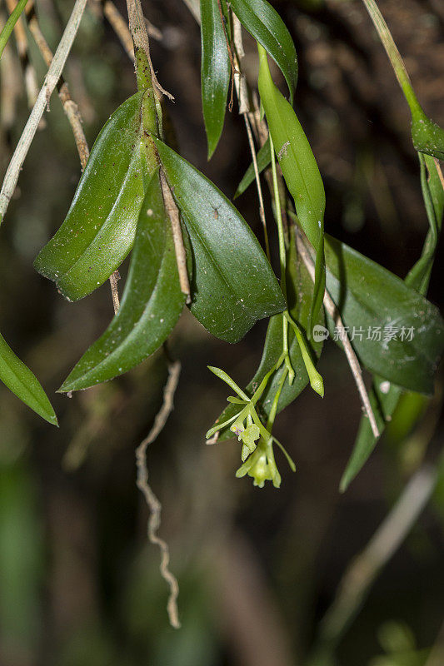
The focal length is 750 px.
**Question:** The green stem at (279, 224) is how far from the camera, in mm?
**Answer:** 233 mm

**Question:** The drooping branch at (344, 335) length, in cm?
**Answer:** 7.1 cm

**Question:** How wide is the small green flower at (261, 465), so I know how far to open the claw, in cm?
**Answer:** 1.5 cm

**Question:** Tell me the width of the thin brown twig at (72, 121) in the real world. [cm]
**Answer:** 0.4 cm

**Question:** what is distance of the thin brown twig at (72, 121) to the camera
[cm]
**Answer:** 26.0 cm

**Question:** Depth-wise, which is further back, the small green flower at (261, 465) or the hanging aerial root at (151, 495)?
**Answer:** the hanging aerial root

